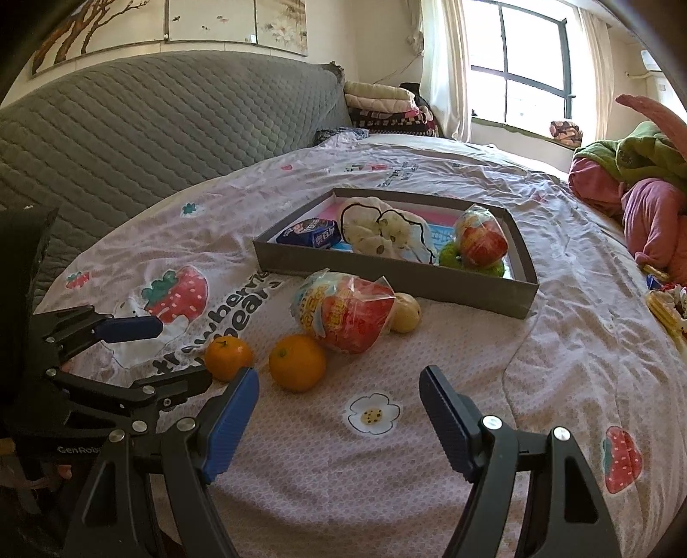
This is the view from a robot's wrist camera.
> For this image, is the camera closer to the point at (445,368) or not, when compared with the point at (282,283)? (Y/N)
Y
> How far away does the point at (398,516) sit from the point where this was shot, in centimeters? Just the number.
9.8
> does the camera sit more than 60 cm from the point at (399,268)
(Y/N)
N
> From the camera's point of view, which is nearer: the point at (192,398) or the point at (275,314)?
point at (192,398)
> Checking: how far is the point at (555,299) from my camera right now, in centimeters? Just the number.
21.7
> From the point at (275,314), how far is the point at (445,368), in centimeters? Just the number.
14.9
